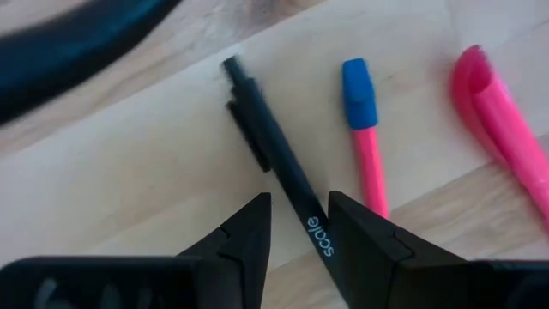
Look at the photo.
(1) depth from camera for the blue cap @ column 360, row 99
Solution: ~10.2 centimetres
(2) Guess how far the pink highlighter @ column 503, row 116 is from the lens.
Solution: ~10.7 centimetres
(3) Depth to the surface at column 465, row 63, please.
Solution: ~10.5 centimetres
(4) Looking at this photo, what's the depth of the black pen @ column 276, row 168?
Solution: ~10.7 centimetres
